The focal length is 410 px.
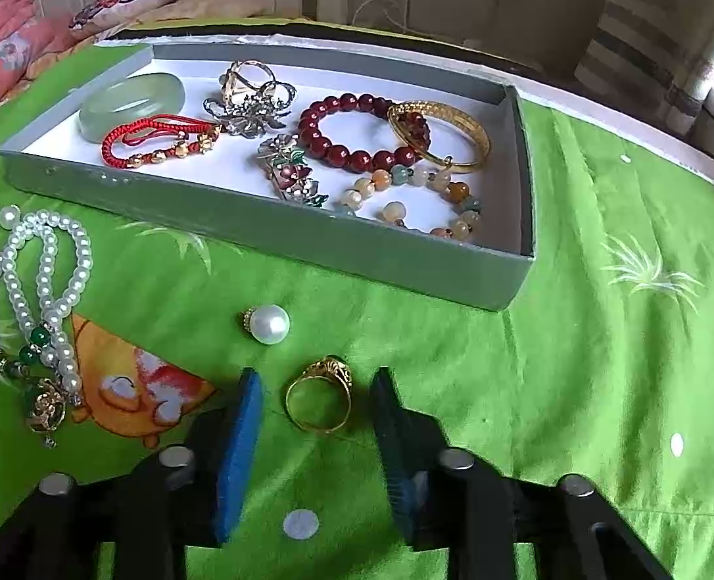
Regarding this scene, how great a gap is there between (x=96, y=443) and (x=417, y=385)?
0.11 metres

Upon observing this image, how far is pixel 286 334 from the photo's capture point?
137 mm

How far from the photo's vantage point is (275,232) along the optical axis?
0.501ft

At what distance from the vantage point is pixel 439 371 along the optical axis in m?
0.14

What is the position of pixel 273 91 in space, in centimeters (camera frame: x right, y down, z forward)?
(-5.0, -12.3, 22.6)

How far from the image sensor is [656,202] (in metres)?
0.23

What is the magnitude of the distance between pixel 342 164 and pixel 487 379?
0.12 metres

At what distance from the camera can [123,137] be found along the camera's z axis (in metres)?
0.20

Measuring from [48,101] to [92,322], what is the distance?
29.7 centimetres

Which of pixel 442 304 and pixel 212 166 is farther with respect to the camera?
pixel 212 166

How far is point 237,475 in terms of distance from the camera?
0.08m

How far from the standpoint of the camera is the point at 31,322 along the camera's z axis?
0.13 metres

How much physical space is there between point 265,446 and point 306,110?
0.619ft

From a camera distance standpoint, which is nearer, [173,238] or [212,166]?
[173,238]

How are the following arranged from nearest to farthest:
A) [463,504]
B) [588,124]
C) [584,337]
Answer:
[463,504] → [584,337] → [588,124]

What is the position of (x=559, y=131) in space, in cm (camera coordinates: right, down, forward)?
(15.8, -11.9, 26.6)

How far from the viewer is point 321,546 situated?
9.8 cm
